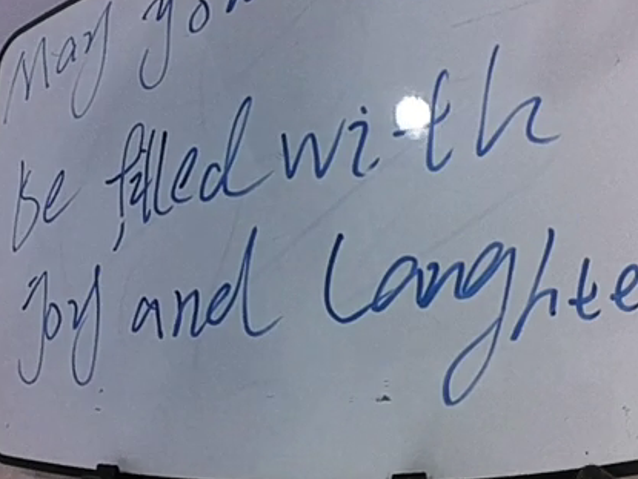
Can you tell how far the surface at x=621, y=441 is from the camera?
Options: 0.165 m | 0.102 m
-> 0.165 m
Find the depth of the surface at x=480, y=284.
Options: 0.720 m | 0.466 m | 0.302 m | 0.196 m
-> 0.196 m
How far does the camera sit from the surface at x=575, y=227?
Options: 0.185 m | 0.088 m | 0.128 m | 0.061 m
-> 0.185 m
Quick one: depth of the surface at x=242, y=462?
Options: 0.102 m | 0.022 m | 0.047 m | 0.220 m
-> 0.220 m
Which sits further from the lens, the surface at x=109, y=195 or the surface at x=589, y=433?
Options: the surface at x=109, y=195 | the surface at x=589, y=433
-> the surface at x=109, y=195
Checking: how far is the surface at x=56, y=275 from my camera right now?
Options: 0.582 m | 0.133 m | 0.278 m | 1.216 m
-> 0.278 m
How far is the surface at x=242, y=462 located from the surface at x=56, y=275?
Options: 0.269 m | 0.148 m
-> 0.148 m
